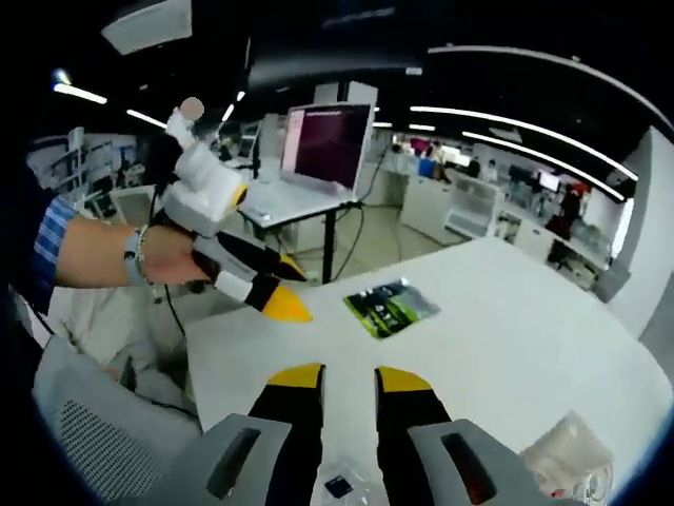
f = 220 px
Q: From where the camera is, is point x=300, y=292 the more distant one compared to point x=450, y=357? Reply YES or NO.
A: YES
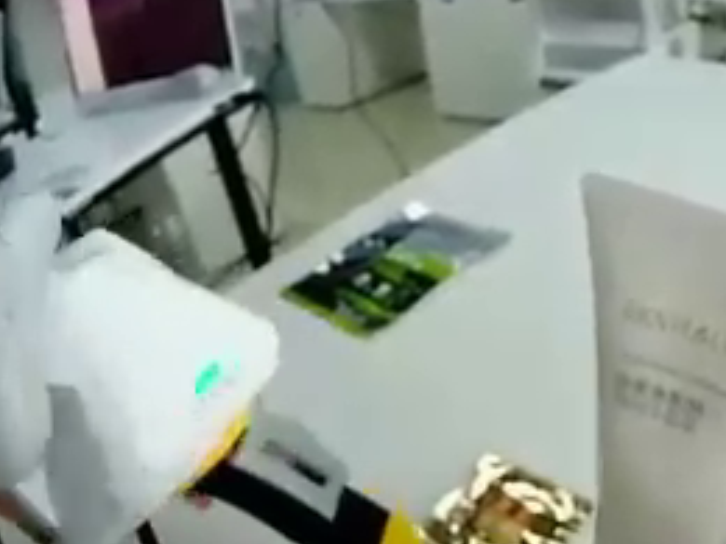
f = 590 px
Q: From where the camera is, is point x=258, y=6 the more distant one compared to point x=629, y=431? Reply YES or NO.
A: YES
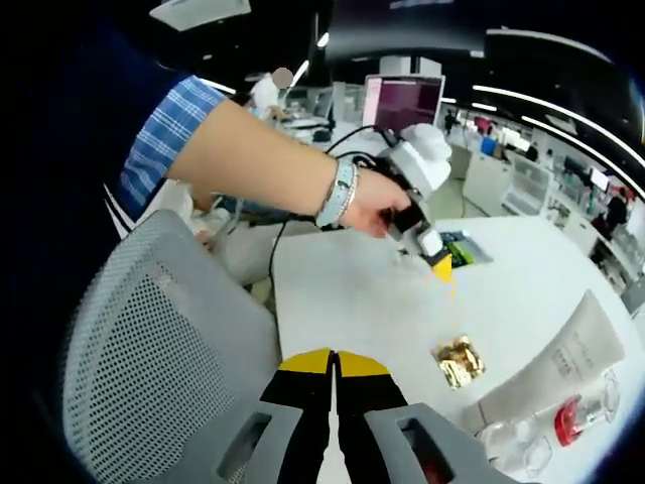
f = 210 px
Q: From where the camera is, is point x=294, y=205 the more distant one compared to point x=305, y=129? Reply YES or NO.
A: NO
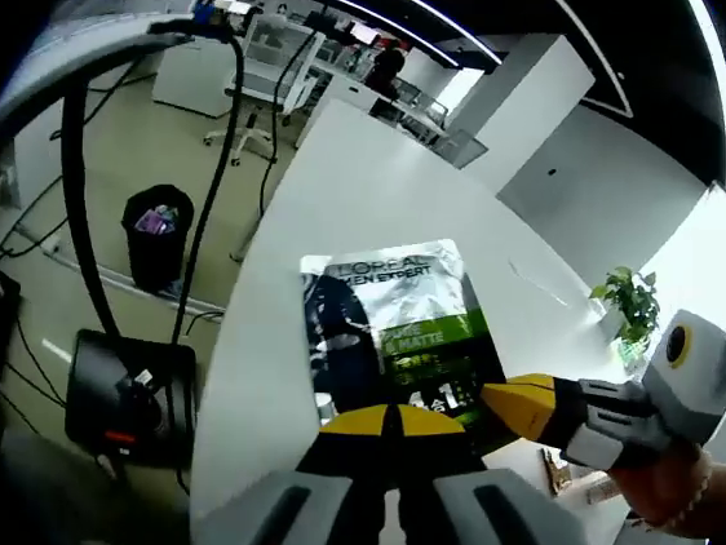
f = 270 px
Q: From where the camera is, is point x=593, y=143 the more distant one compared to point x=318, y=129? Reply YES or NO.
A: YES
